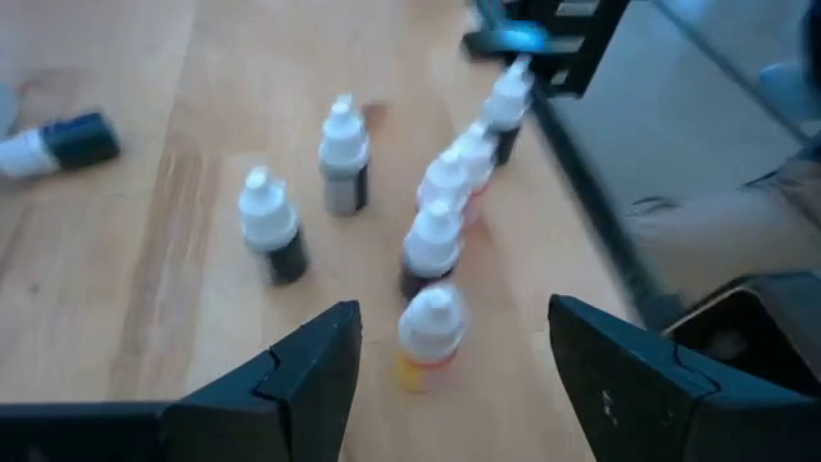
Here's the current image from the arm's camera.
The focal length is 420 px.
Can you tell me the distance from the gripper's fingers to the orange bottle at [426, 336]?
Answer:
About 1 centimeter straight-line.
